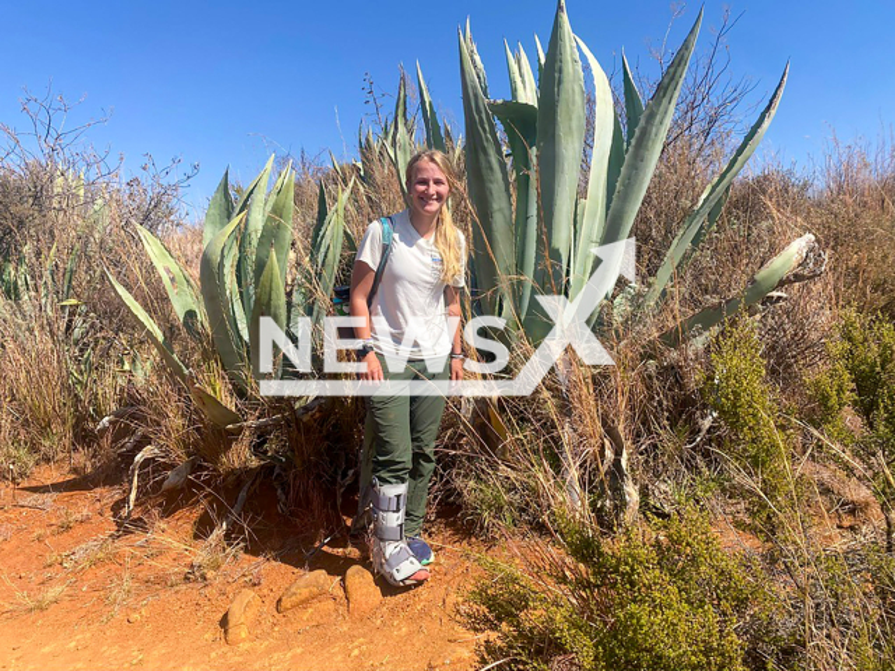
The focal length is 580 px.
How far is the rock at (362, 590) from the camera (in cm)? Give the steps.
Endpoints: (358, 564), (358, 616)
Real size ≈ 17.6 cm
Size in pixels = 616 − 564 = 52 px
Distance = focal length × real size / size in pixels = 580 × 17.6 / 52 = 196.3 cm
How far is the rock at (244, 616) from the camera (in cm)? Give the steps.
Endpoints: (252, 590), (228, 644)
Real size ≈ 19.5 cm
Size in pixels = √((252 − 228)² + (644 − 590)²) = 59 px
Distance = focal length × real size / size in pixels = 580 × 19.5 / 59 = 191.7 cm
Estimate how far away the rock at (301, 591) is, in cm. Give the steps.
Endpoints: (276, 605), (331, 578)
Real size ≈ 20.6 cm
Size in pixels = √((331 − 276)² + (605 − 578)²) = 61 px
Distance = focal length × real size / size in pixels = 580 × 20.6 / 61 = 195.9 cm
